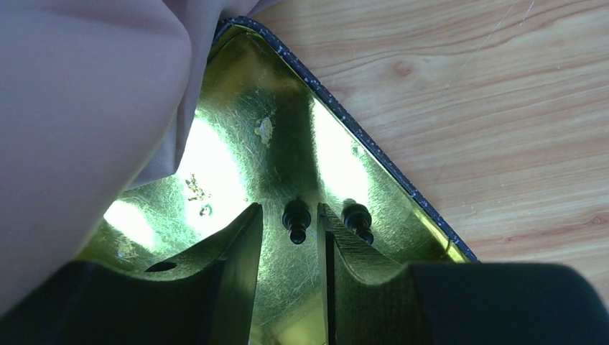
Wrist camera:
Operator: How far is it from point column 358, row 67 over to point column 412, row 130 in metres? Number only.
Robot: 0.044
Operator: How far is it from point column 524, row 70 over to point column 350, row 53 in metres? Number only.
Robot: 0.090
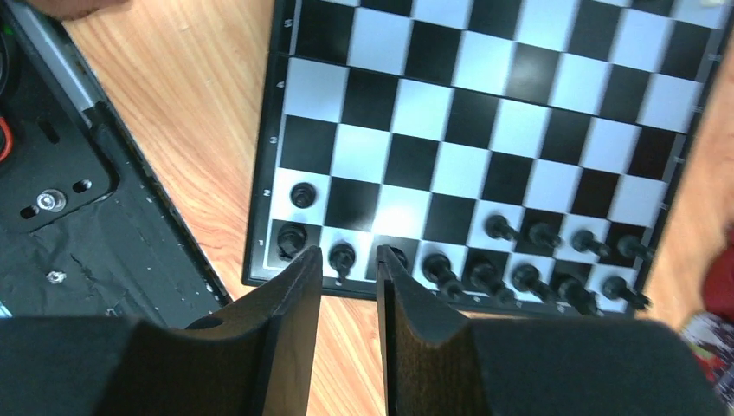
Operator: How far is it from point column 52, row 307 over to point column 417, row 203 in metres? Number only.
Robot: 0.243
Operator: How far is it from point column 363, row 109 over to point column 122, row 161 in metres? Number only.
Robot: 0.151
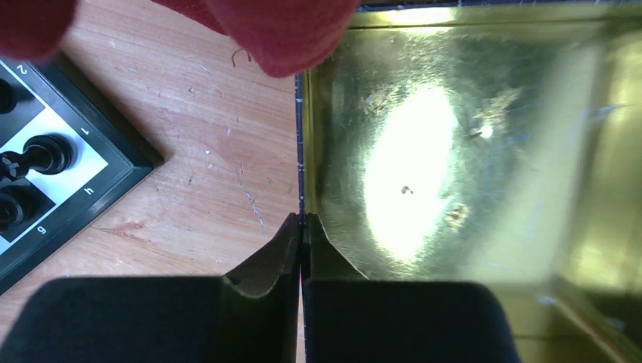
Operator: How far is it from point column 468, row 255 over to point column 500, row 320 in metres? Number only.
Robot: 0.170
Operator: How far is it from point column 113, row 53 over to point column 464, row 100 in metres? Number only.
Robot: 0.168
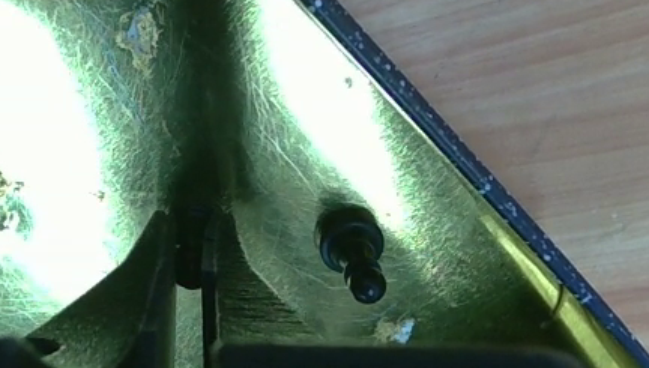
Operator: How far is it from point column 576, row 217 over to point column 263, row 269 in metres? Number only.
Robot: 0.082
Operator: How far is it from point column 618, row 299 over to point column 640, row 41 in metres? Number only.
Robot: 0.072
